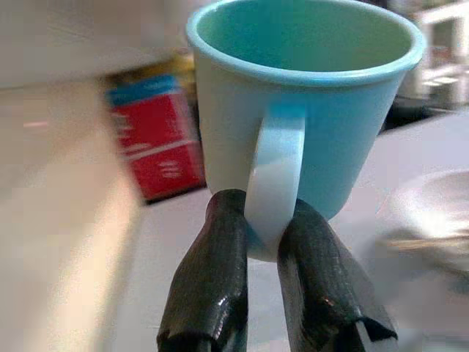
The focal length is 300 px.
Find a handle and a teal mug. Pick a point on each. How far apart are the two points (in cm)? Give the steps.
Handle: pixel (275, 169), depth ≈ 7.6 cm
Teal mug: pixel (298, 77), depth ≈ 7.8 cm
Difference across the image ≈ 2.5 cm
Depth difference = 7.8 - 7.6 = 0.2 cm
Total distance = √(difference across the image² + depth difference²) = √(2.5² + 0.2²) = 2.5 cm
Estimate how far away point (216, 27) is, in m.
0.124
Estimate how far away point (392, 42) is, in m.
0.108
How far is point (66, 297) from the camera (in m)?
0.299
